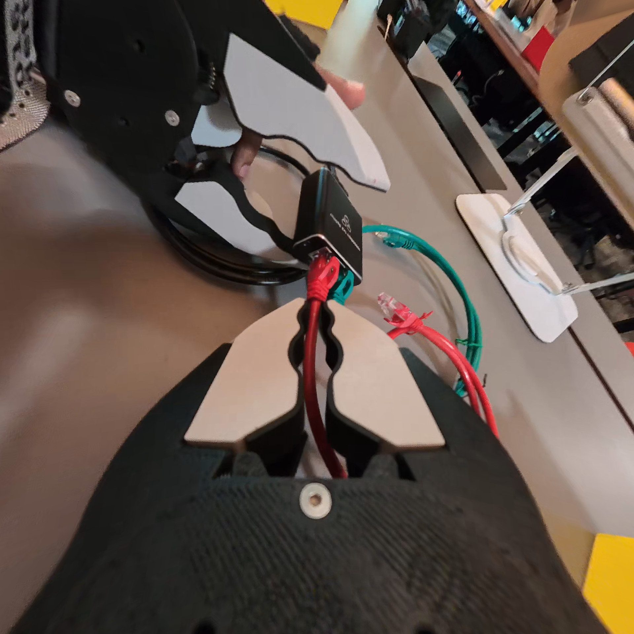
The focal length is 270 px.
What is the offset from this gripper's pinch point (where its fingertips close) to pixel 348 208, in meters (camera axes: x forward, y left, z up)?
(0.028, -0.021, 0.063)

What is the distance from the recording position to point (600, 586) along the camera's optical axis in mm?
205

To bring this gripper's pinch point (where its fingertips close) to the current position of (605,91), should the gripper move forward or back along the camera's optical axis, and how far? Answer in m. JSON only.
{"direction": "forward", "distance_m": 0.089}

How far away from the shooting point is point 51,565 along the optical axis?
100 millimetres

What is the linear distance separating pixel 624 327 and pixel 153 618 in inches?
85.41

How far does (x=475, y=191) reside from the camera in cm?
41.3

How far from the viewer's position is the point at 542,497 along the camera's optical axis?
231mm

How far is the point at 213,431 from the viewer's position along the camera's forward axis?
0.218ft

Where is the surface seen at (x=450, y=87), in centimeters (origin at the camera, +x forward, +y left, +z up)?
(55.9, -28.1, 48.2)

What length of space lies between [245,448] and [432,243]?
12.05 inches

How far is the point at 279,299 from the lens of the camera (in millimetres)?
188

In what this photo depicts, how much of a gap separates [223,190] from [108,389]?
0.381 feet

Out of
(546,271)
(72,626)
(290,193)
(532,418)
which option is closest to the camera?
(72,626)

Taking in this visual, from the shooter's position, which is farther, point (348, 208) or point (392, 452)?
point (348, 208)

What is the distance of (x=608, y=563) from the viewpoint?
215mm

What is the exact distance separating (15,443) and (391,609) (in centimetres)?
15.0

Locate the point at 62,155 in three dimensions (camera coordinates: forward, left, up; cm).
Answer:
(15.8, 15.1, 9.6)

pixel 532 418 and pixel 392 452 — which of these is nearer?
pixel 392 452

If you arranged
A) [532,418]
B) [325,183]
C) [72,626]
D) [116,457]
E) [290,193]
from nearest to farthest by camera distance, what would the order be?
[72,626] → [116,457] → [325,183] → [290,193] → [532,418]

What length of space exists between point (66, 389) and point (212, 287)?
0.085 meters

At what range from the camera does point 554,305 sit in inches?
14.86

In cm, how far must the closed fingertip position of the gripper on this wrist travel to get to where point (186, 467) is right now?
10.0

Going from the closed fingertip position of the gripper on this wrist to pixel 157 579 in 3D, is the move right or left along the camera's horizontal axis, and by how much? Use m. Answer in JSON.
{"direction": "left", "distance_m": 0.024}

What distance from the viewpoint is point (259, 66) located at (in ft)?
0.357

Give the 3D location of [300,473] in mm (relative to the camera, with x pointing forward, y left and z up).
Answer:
(152, 9, -89)

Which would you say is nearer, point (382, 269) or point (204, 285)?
point (204, 285)

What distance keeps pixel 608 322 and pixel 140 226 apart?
0.682m
